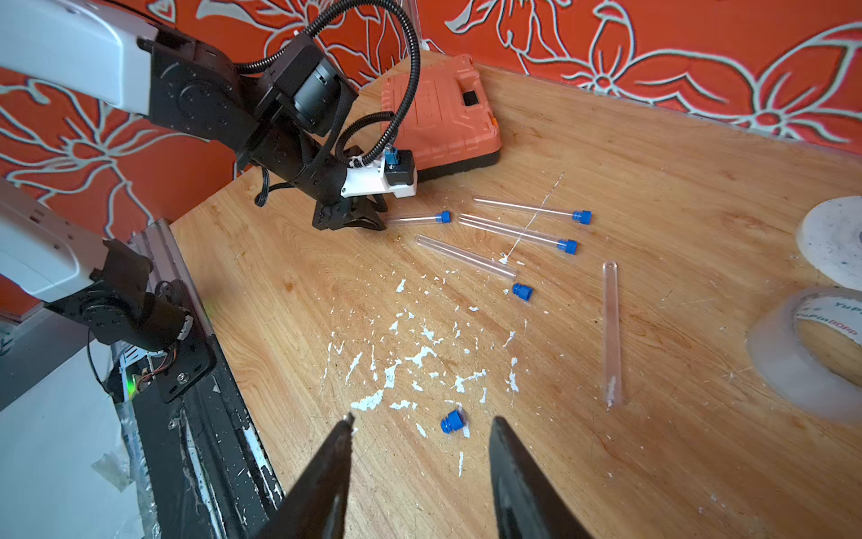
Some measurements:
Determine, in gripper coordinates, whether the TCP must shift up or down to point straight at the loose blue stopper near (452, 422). down
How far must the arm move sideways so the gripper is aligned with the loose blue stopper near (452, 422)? 28 millimeters right
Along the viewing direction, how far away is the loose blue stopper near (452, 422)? 294 millimeters
